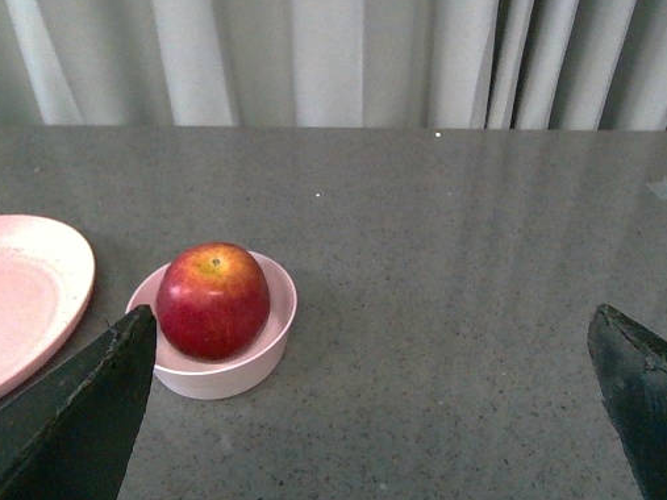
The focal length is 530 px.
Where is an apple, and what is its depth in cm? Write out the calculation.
Pixel: (213, 295)
Opposite edges: (187, 250), (237, 352)
Size in the image = √((237 - 187)² + (352 - 250)²) = 114 px
Real size ≈ 7.8 cm
Distance = focal length × real size / size in the image = 530 × 7.8 / 114 = 36.3 cm
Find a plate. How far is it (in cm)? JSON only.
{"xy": [0, 284], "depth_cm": 45.5}
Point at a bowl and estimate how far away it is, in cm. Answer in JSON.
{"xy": [195, 379], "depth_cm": 34.1}
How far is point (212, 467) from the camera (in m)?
0.320
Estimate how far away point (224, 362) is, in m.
0.371
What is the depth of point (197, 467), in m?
0.320
